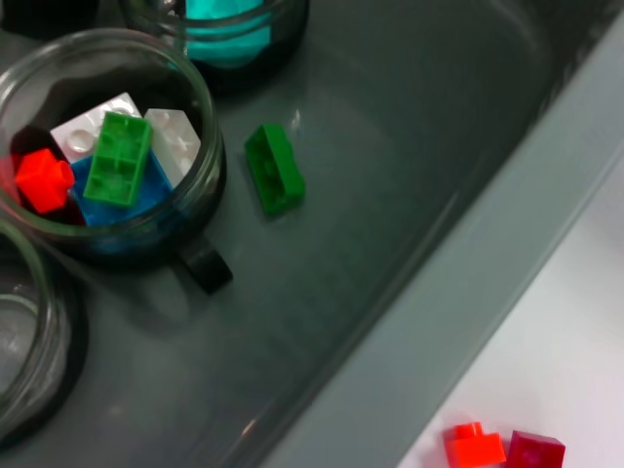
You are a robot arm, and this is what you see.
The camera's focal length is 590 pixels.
<question>At what distance from the camera does the green block at (274, 167) appear? Round it.</question>
<answer>Approximately 9 inches.</answer>
<question>Depth comparison between pixel (361, 245) and pixel (428, 275): which is farther?</question>
<answer>Probably pixel (361, 245).</answer>
<question>What is the distance between pixel (210, 442) and the green block at (274, 167), measured point to point? Round it.</question>
<answer>About 4 inches apart.</answer>
<question>Is distance camera to pixel (408, 235) smaller than 4 inches?</question>
<answer>no</answer>
